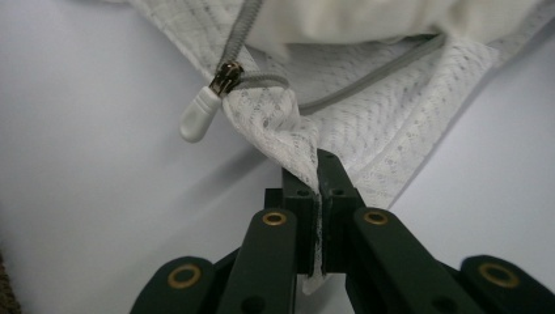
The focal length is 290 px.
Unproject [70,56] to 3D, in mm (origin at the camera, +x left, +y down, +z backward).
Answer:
(113, -55, -153)

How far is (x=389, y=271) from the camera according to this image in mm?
52

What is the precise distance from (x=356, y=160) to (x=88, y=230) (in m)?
0.103

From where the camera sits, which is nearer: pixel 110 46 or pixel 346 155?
pixel 346 155

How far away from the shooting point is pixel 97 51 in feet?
0.509

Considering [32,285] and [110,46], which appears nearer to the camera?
[32,285]

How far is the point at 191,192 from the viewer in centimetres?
11.3

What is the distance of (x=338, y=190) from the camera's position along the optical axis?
0.078 m

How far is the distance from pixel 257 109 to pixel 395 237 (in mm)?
55

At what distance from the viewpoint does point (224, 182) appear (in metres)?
0.115

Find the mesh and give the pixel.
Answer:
(380, 124)

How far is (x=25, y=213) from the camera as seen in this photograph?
10.9 cm

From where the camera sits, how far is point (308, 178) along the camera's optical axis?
8.7 cm

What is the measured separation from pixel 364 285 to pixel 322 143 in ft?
0.181

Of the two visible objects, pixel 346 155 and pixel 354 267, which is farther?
pixel 346 155

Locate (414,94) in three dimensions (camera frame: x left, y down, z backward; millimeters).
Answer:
(-59, -27, -122)

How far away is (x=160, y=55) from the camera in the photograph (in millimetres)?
153
